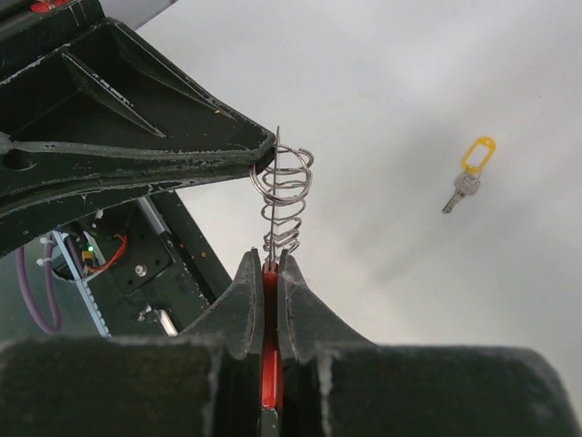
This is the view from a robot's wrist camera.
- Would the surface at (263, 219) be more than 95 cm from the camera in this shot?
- Nope.
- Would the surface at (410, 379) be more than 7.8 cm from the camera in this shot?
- Nope.
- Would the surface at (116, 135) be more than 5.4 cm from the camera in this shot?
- Yep.
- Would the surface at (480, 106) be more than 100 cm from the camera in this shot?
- Nope.
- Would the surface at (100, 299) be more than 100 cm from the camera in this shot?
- Nope.
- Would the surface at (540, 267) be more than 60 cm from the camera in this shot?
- Nope.
